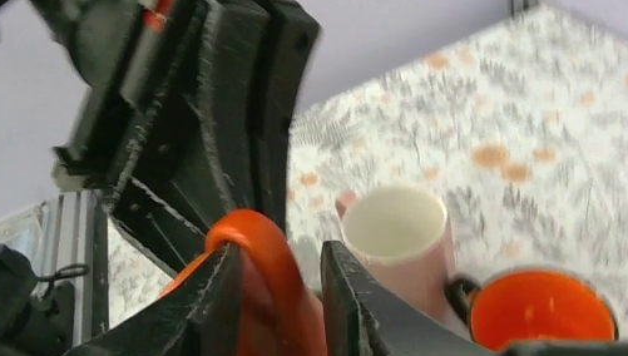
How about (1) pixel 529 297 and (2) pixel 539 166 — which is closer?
(1) pixel 529 297

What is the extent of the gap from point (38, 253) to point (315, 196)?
39.2 cm

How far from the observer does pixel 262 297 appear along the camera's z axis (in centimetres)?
13.6

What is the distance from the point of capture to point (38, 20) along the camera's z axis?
0.671 m

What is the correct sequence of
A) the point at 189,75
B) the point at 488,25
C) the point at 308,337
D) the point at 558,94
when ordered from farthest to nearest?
the point at 488,25
the point at 558,94
the point at 189,75
the point at 308,337

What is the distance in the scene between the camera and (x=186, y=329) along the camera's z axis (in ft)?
0.274

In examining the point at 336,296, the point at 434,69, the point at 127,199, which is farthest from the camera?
the point at 434,69

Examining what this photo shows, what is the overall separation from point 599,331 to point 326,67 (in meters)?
0.570

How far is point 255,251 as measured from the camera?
0.136 m

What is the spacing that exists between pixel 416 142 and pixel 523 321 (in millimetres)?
296

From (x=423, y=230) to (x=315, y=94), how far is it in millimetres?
459

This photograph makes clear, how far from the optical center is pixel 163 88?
0.182 meters

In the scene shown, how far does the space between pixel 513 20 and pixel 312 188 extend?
0.414 meters

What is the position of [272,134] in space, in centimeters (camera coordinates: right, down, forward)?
(-1.6, -1.6, 20.2)

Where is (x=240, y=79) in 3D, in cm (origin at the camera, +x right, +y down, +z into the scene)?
(-2.5, -3.3, 18.4)

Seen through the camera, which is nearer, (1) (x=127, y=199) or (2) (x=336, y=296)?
(2) (x=336, y=296)

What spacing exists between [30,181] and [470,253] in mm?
636

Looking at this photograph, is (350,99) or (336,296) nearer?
(336,296)

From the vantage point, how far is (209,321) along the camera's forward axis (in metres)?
0.095

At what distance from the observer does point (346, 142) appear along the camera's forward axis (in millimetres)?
709

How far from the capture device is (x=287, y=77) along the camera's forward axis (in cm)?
20.3

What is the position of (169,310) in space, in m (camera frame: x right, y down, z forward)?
(-0.025, 0.023, 0.092)

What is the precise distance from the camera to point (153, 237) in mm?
205
